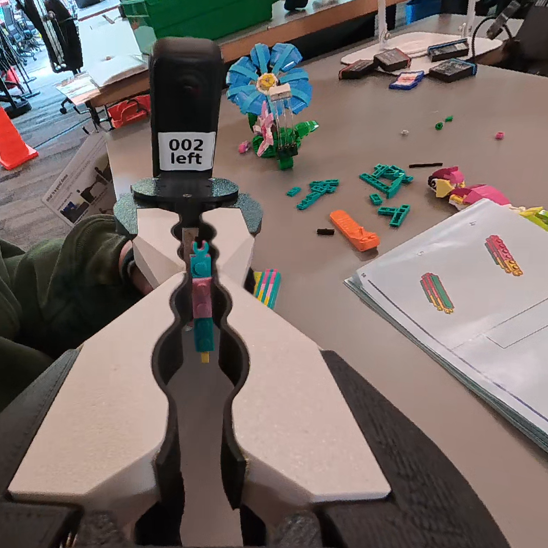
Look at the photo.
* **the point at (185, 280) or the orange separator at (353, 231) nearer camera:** The point at (185, 280)
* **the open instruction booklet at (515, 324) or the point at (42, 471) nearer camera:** The point at (42, 471)
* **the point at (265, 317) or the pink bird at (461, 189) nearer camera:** The point at (265, 317)
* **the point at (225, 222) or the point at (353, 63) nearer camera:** The point at (225, 222)
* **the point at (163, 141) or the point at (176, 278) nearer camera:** The point at (176, 278)
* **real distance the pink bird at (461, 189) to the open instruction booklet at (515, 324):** 6.1 inches
